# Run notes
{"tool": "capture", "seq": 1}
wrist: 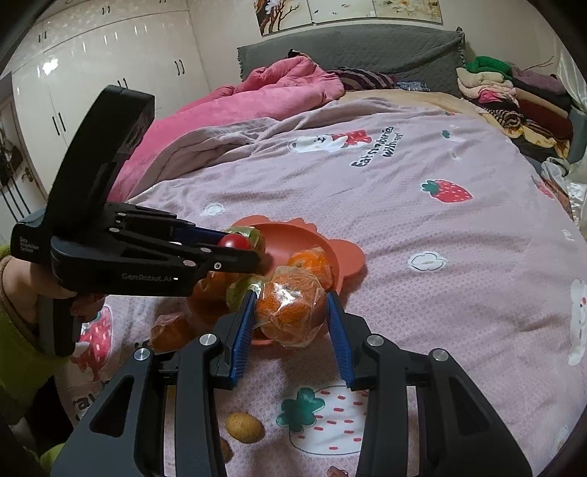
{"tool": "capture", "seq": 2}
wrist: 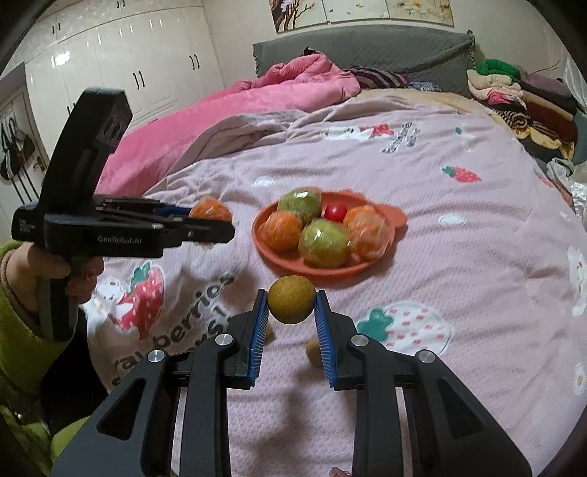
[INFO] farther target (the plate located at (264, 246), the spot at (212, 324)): plate located at (264, 246)
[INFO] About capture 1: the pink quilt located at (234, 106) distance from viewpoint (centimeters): 54
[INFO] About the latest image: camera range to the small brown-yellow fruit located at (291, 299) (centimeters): 11
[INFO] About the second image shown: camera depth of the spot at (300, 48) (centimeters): 149
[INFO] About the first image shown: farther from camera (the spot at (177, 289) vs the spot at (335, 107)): spot at (335, 107)
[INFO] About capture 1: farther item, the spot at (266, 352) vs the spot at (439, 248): spot at (439, 248)
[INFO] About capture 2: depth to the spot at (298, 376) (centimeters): 14
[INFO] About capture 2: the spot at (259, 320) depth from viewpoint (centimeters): 9
